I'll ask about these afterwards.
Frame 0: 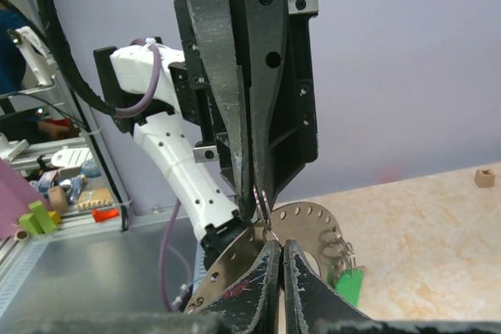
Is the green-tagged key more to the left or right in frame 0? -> Right
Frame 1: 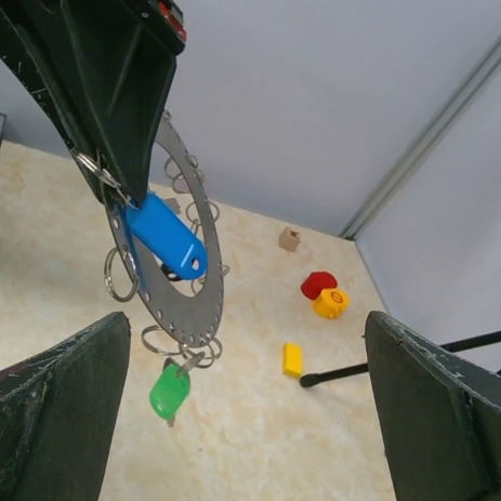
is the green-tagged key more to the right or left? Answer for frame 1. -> Left
